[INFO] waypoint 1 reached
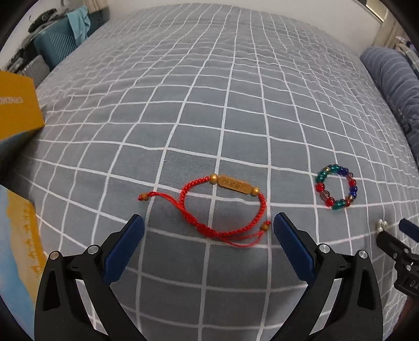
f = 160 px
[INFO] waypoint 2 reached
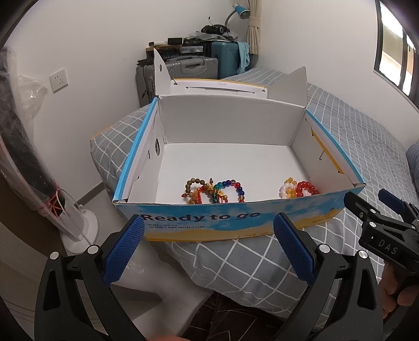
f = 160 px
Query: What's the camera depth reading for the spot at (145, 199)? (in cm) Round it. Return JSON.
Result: {"answer_cm": 21}
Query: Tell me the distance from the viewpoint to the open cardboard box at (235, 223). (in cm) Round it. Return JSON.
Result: {"answer_cm": 17}
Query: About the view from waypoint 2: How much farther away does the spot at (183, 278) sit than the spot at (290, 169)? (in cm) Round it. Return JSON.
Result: {"answer_cm": 30}
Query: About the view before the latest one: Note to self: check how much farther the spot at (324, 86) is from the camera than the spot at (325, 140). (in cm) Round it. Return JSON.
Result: {"answer_cm": 8}
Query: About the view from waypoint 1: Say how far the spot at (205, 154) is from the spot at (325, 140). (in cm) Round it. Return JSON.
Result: {"answer_cm": 16}
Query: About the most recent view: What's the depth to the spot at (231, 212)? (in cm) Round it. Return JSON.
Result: {"answer_cm": 15}
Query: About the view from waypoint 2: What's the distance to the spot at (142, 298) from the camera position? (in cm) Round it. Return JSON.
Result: {"answer_cm": 45}
